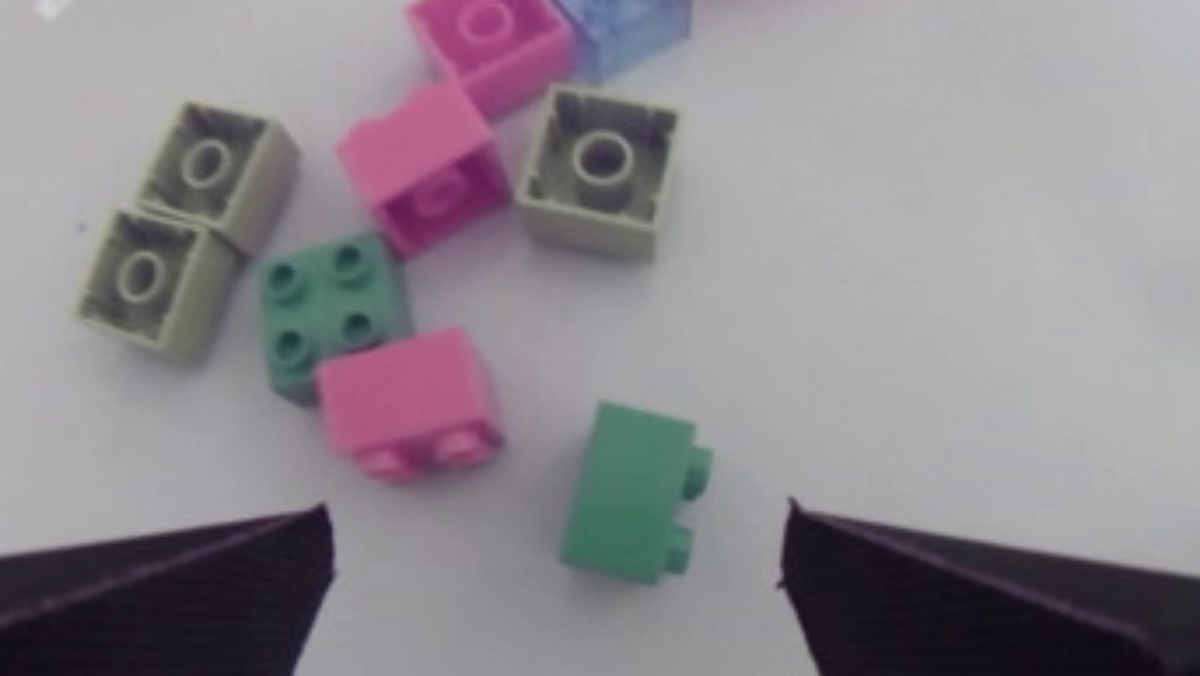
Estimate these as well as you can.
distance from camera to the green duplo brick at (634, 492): 14 cm
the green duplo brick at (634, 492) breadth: 2 cm
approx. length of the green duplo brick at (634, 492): 3 cm
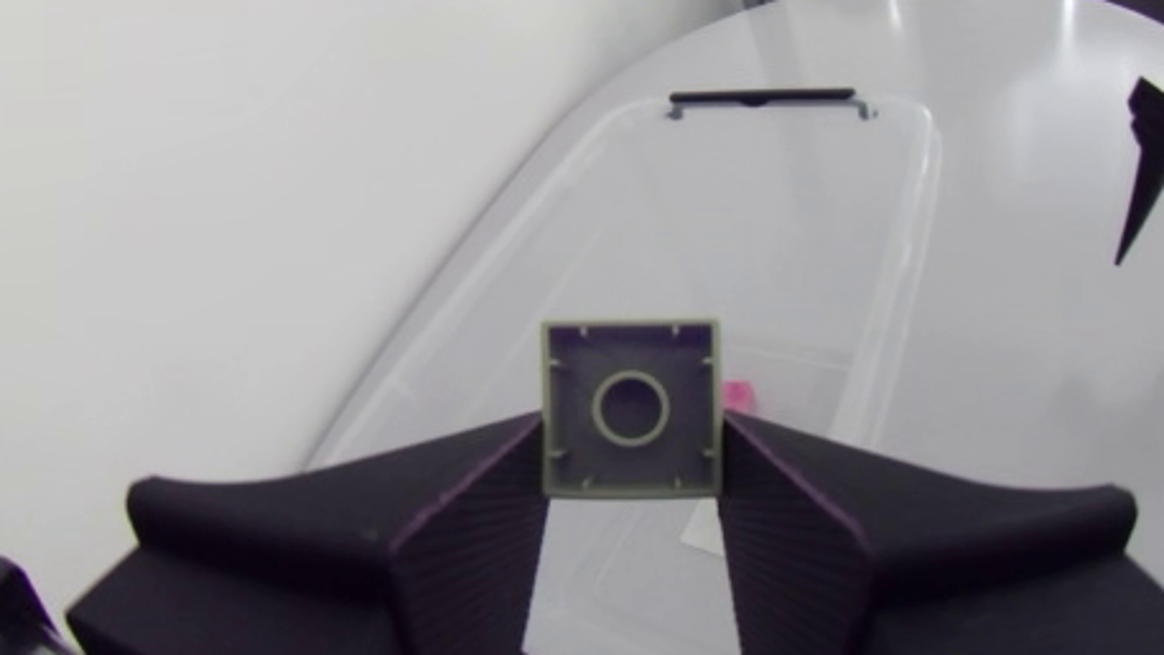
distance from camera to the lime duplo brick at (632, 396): 10 cm
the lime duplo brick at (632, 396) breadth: 3 cm
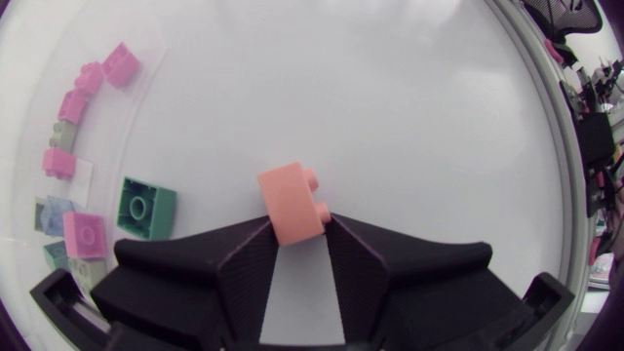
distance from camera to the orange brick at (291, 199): 9 cm
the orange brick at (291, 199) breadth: 2 cm
